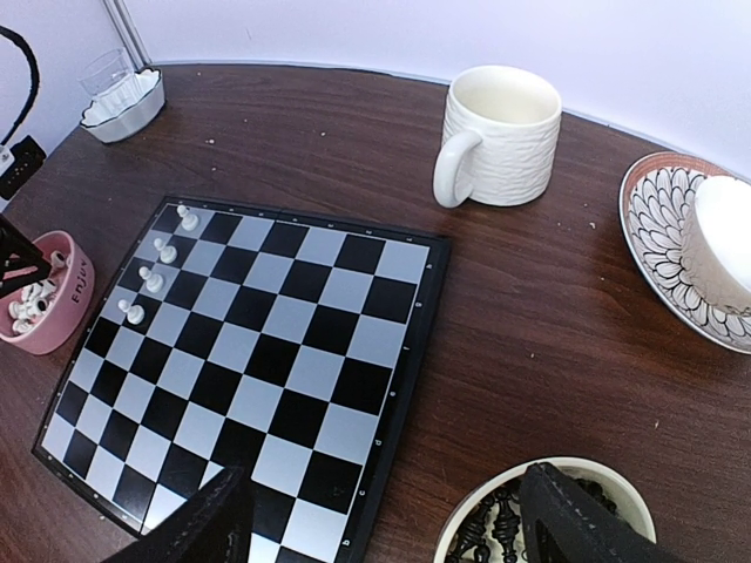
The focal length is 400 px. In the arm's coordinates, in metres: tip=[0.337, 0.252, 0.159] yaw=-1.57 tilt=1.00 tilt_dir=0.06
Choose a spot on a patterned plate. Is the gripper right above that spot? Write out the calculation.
Patterned plate: pixel (658, 187)
Where the gripper would land: (411, 502)
Offset right in the picture ≈ 0.248 m
Offset up in the picture ≈ 0.230 m
Picture right, in the arm's axes = (cos(yaw), sin(yaw)) = (cos(-1.57), sin(-1.57)) = (0.001, -1.000)
Picture up, in the arm's axes = (-sin(yaw), cos(yaw)) = (1.000, 0.001)
Move = offset right × picture right + offset up × picture up = 0.248 × (0.001, -1.000) + 0.230 × (1.000, 0.001) = (0.230, -0.248) m
Goal = tip + move = (0.337, 0.252) + (0.230, -0.248) = (0.567, 0.004) m
Length of the move = √(0.230² + (-0.248)²) = 0.338 m
Lined up (within 0.02 m)? 0.338 ≥ 0.02, so no
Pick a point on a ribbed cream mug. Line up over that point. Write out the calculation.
Ribbed cream mug: pixel (509, 155)
Where the gripper would land: (411, 502)
Offset right in the picture ≈ 0.089 m
Offset up in the picture ≈ 0.225 m
Picture right, in the arm's axes = (cos(yaw), sin(yaw)) = (cos(-1.57), sin(-1.57)) = (0.001, -1.000)
Picture up, in the arm's axes = (-sin(yaw), cos(yaw)) = (1.000, 0.001)
Move = offset right × picture right + offset up × picture up = 0.089 × (0.001, -1.000) + 0.225 × (1.000, 0.001) = (0.225, -0.089) m
Goal = tip + move = (0.337, 0.252) + (0.225, -0.089) = (0.562, 0.163) m
Length of the move = √(0.225² + (-0.089)²) = 0.242 m
Already lined up (within 0.02 m)? 0.242 ≥ 0.02, so no
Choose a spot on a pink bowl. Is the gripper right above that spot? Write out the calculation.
Pink bowl: pixel (55, 327)
Where the gripper would land: (411, 502)
Offset right in the picture ≈ -0.318 m
Offset up in the picture ≈ 0.116 m
Picture right, in the arm's axes = (cos(yaw), sin(yaw)) = (cos(-1.57), sin(-1.57)) = (0.001, -1.000)
Picture up, in the arm's axes = (-sin(yaw), cos(yaw)) = (1.000, 0.001)
Move = offset right × picture right + offset up × picture up = -0.318 × (0.001, -1.000) + 0.116 × (1.000, 0.001) = (0.116, 0.318) m
Goal = tip + move = (0.337, 0.252) + (0.116, 0.318) = (0.453, 0.570) m
Length of the move = √(0.116² + 0.318²) = 0.338 m
Lined up (within 0.02 m)? 0.338 ≥ 0.02, so no
